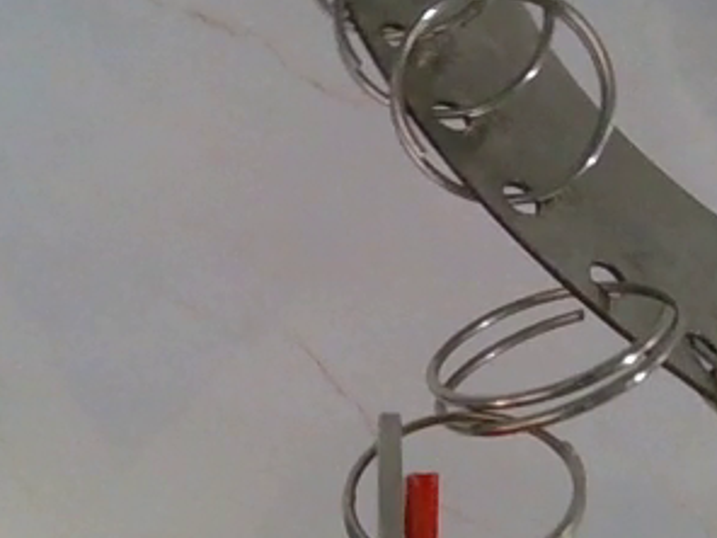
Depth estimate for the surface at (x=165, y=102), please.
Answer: 32.7 cm
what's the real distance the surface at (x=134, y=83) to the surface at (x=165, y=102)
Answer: 1.3 cm
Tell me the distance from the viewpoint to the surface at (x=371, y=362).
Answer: 34.4 cm
